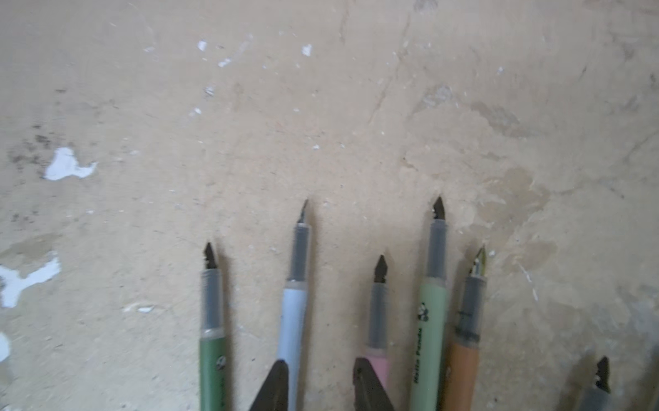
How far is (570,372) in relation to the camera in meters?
0.13

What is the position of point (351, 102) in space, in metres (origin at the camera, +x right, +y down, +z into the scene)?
(0.013, -0.058, 0.174)

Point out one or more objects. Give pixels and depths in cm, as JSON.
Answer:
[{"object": "pink pen", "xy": [381, 360], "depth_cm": 12.9}, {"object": "blue pen", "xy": [293, 328], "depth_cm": 12.7}]

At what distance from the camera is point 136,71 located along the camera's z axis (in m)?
0.18

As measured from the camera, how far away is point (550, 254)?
145mm

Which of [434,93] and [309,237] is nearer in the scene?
[309,237]

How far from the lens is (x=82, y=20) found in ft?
0.65

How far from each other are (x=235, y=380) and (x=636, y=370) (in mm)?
183

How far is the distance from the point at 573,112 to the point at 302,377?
201mm

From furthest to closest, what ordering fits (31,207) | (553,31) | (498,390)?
(553,31)
(31,207)
(498,390)

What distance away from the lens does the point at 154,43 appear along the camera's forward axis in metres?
0.19

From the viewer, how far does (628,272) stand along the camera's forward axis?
0.14m

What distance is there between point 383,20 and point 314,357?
196 mm

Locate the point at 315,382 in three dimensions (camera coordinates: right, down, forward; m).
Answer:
(-0.007, 0.078, 0.128)

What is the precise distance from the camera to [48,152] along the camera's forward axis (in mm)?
168

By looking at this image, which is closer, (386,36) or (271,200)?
(271,200)

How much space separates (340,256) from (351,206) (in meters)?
0.03

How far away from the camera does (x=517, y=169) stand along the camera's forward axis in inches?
6.26
